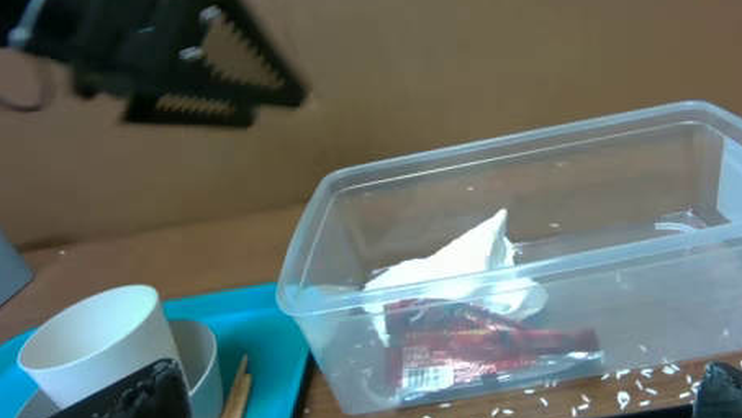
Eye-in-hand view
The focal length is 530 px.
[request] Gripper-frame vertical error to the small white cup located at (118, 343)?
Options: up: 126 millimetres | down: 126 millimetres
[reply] down: 126 millimetres
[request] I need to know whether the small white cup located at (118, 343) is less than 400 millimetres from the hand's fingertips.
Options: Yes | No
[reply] Yes
